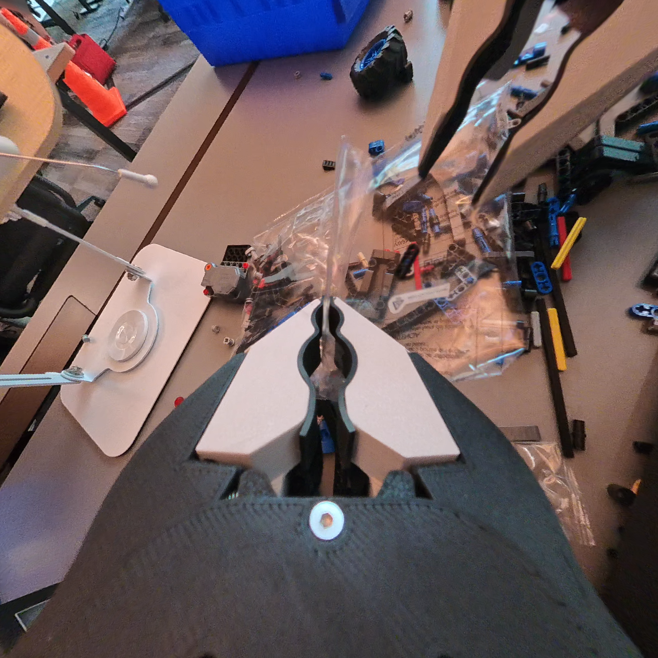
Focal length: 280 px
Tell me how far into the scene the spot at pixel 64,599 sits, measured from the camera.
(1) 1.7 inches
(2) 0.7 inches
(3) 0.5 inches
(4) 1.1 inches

(1) 1.7 inches

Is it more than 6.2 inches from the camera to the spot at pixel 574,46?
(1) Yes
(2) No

(2) No

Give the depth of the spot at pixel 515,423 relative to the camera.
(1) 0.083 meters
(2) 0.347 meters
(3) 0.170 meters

(3) 0.170 meters

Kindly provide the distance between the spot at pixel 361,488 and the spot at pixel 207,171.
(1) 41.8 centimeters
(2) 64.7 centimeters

(1) 41.8 centimeters

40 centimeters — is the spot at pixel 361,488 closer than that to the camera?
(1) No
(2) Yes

(2) Yes

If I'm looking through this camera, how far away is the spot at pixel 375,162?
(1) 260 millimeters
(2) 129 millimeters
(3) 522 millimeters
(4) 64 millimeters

(1) 260 millimeters

